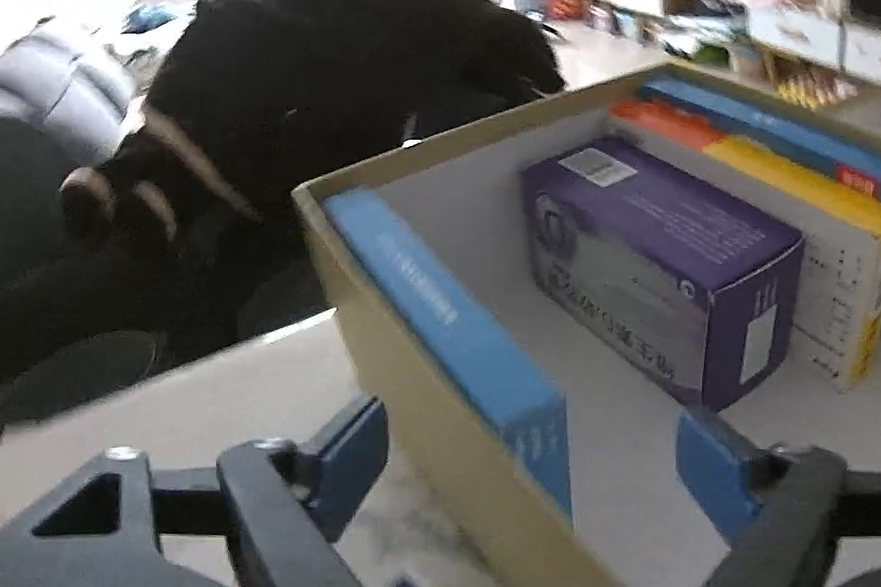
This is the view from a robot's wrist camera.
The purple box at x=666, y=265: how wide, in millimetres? Maybe 97 millimetres.
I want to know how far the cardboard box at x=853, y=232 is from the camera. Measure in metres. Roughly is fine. Somewhere near 0.27 metres.
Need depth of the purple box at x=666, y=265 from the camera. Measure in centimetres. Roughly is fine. Estimated at 29 centimetres.
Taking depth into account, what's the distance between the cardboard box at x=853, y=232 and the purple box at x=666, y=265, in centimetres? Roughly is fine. Just about 9 centimetres.
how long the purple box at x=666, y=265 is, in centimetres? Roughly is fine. 16 centimetres.
